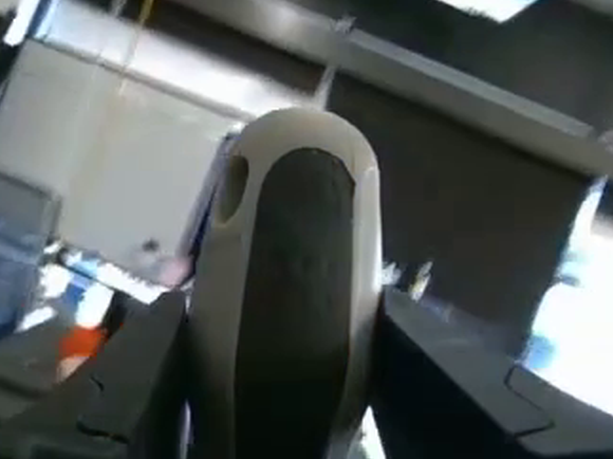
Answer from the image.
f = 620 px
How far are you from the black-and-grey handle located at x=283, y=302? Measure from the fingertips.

approximately 2.1 cm

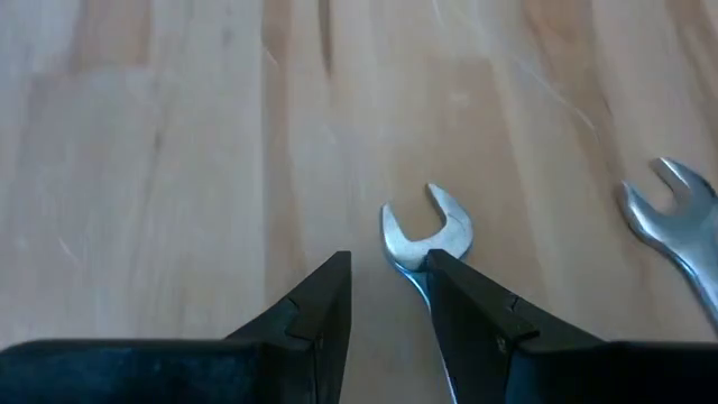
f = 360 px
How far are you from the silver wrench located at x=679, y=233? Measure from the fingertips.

approximately 8.6 cm

